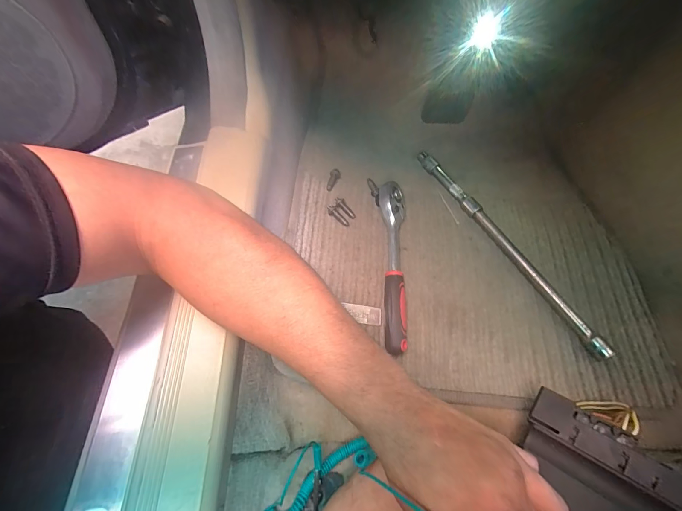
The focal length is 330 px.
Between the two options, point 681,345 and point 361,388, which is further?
point 681,345

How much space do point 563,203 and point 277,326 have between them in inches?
19.54

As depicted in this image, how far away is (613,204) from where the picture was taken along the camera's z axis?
481mm

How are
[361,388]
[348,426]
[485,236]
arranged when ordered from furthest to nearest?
[485,236]
[348,426]
[361,388]

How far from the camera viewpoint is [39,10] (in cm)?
24.8

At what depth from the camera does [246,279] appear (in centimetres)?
23.9

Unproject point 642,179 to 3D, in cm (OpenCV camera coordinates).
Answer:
(40.9, -10.3, 44.7)

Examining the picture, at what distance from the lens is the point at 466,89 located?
57.3 centimetres

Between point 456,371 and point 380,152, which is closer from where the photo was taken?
point 456,371

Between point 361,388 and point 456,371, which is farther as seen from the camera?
point 456,371

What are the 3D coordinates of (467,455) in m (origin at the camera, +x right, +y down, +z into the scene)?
(0.080, 0.126, 0.206)

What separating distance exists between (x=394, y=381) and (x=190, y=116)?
473mm

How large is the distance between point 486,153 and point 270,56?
392 mm

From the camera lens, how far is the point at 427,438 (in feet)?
0.711

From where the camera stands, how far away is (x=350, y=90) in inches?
23.52

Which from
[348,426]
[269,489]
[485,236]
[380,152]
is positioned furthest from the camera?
[380,152]

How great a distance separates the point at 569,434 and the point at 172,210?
1.273 feet

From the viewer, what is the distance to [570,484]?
29.2 cm

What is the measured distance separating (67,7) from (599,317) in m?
0.644

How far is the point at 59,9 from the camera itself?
0.267 metres

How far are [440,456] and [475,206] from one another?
0.369 metres

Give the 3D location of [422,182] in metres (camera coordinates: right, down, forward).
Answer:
(0.131, -0.118, 0.533)

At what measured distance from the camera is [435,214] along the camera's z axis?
1.641 feet
